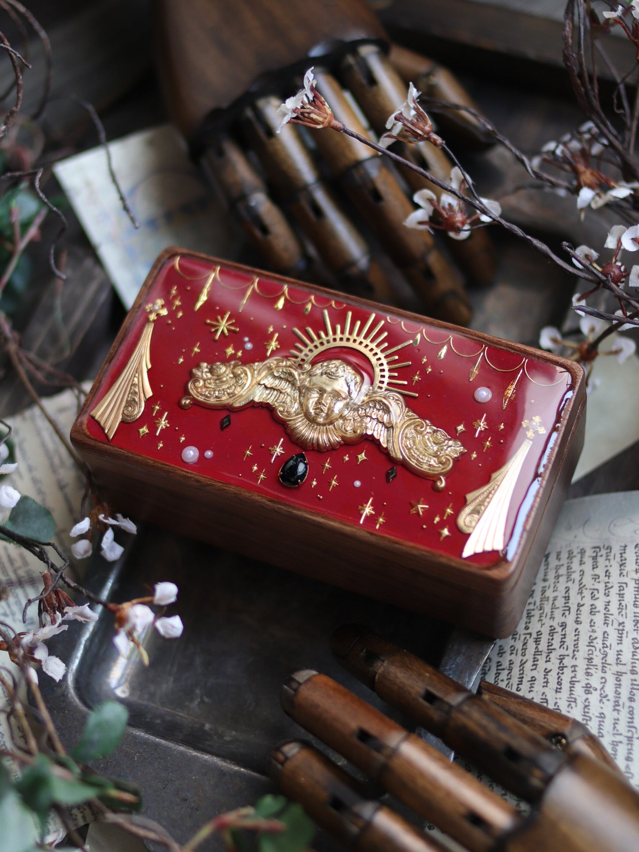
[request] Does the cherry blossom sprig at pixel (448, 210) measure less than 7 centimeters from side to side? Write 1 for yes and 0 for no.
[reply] 1
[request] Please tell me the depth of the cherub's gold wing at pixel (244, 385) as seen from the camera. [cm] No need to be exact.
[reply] 31 centimeters.
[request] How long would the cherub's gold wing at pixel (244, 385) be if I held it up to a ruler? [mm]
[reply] 32 millimeters.
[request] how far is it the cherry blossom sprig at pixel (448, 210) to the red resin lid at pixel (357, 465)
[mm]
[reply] 80 millimeters.
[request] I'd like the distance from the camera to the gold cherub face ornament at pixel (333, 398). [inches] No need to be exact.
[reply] 12 inches.
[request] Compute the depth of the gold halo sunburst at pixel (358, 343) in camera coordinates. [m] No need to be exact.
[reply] 0.31 meters.
